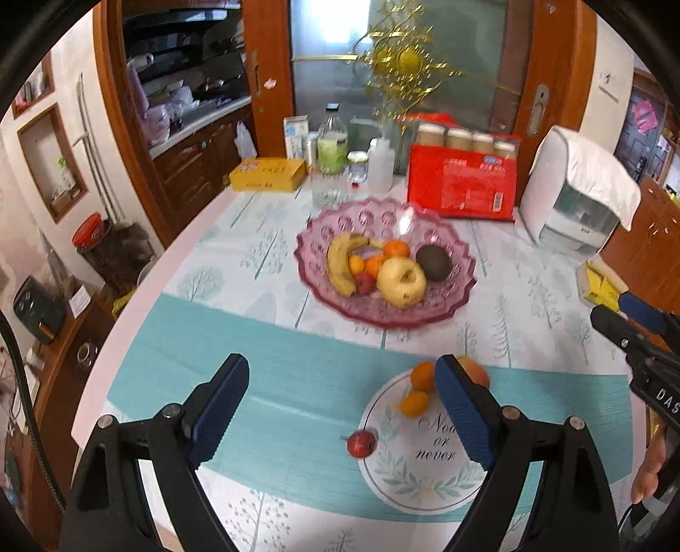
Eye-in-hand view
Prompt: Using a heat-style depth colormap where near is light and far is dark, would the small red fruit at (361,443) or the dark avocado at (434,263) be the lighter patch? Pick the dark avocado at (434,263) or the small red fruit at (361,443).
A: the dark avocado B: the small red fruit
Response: B: the small red fruit

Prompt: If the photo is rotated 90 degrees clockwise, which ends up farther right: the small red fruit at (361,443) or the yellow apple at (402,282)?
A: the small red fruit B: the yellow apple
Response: B: the yellow apple

